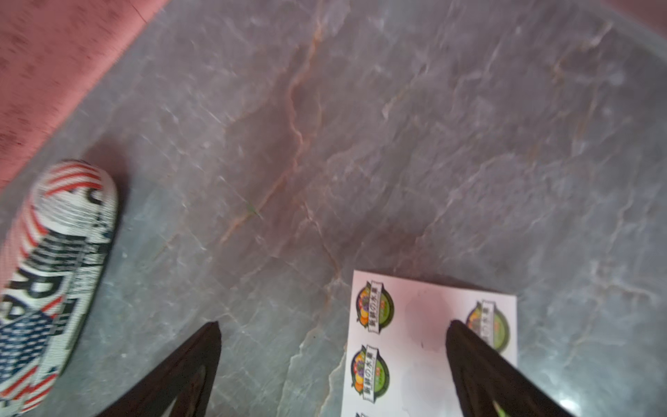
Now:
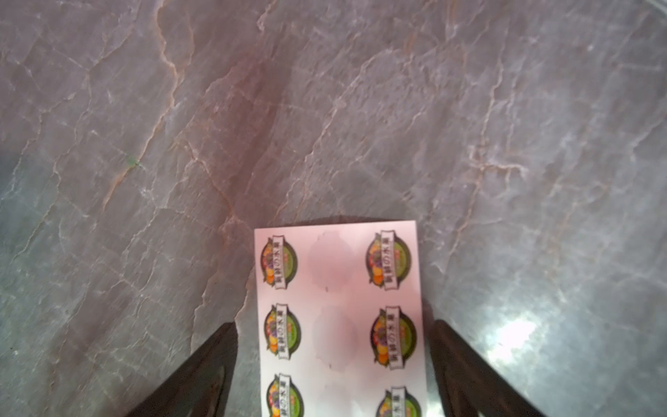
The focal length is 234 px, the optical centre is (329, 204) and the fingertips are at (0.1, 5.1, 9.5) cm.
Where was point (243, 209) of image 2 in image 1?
[349, 273]
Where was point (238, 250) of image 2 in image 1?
[340, 311]
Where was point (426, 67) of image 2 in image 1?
[548, 177]
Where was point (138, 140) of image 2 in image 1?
[260, 192]
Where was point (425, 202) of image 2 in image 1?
[539, 307]
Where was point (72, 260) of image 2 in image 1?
[186, 285]
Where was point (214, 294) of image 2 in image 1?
[311, 347]
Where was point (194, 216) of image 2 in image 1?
[301, 270]
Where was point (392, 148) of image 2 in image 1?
[506, 247]
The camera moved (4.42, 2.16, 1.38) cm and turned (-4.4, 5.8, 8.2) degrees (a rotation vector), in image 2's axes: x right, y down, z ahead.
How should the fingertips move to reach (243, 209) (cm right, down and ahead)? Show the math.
In image 1: (349, 273)
Lens distortion: small
Corrected for the turn = (349, 273) rotated by (4.4, -5.8, -8.2) degrees = (333, 252)
Shift in x = 333 - 243 = 90 px
Pixels from centre = 333 - 329 = 4 px
Depth = (focal length · move right - pixels from centre · move ahead) / shift = (234 · 4.42 - 4 · 1.38) / 90 = (1034.28 - 5.52) / 90 = 1028.76 / 90 = 11.4 cm
Right of the camera = (x - centre x) · depth / focal length = (243 - 329) · 11.4 / 234 = -4.2 cm
Down from the camera = (y - centre y) · depth / focal length = (209 - 204) · 11.4 / 234 = 0.2 cm
From the fingertips = (right, down, depth) - fingertips = (-4.2, 0.2, 11.4) - (0.1, 5.1, 9.5) = (-4.3, -4.9, 1.9) cm
Between the fingers? no
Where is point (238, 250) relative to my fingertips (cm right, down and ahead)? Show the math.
In image 1: (340, 311)
Lens distortion: small
Corrected for the turn = (340, 311) rotated by (4.4, -5.8, -8.2) degrees = (330, 289)
Shift in x = 330 - 238 = 92 px
Pixels from centre = 330 - 329 = 1 px
Depth = (focal length · move right - pixels from centre · move ahead) / shift = (234 · 4.42 - 1 · 1.38) / 92 = (1034.28 - 1.38) / 92 = 1032.9 / 92 = 11.2 cm
Right of the camera ≈ -4.3 cm
Down from the camera ≈ 2.0 cm
From the fingertips = (right, down, depth) - fingertips = (-4.3, 2.0, 11.2) - (0.1, 5.1, 9.5) = (-4.4, -3.1, 1.7) cm
Between the fingers? no
